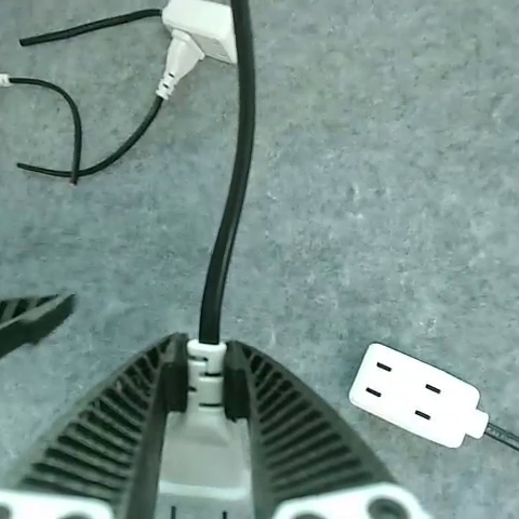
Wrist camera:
For the white outlet socket at 418,395, is its width over 6.6 cm? No
Work out how far the white outlet socket at 418,395 is from the camera's viewpoint. Around 20.9 cm
How much distance separates the camera from the white two-prong plug at 199,434? Around 12.3 cm
